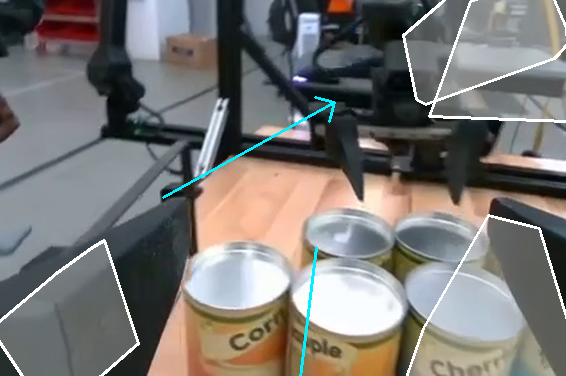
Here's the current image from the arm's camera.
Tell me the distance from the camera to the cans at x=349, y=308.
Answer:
24.6 cm
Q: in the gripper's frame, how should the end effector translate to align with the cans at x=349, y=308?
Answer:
right: 1.4 cm, then down: 12.1 cm
